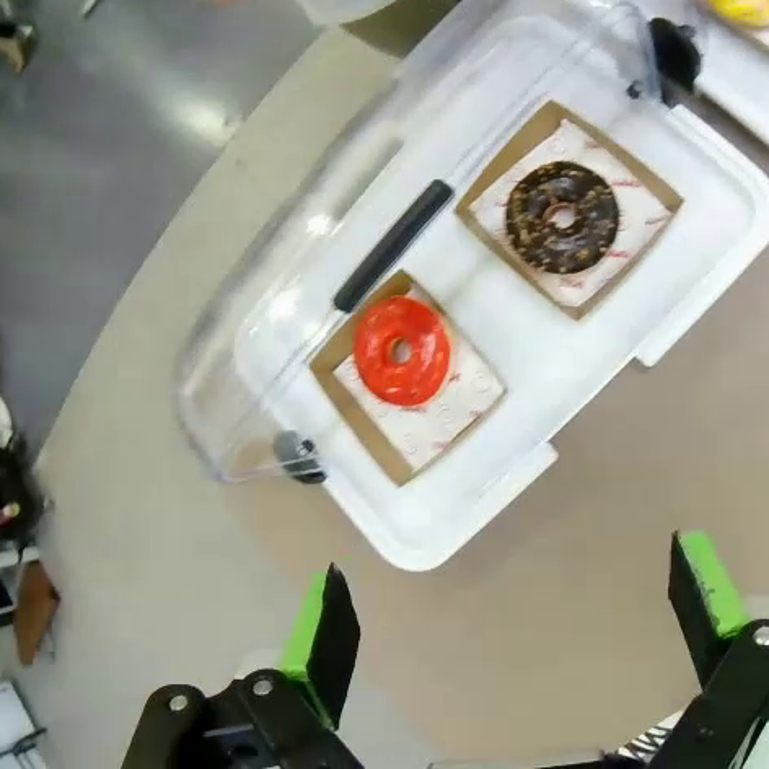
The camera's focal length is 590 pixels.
Would denying that the chocolate donut seen at (562,210) is to the left of the red-glazed donut seen at (399,336) be a mistake? -> No.
To centre the chocolate donut seen at (562,210), which direction would be productive to pan, right or left? -> Right.
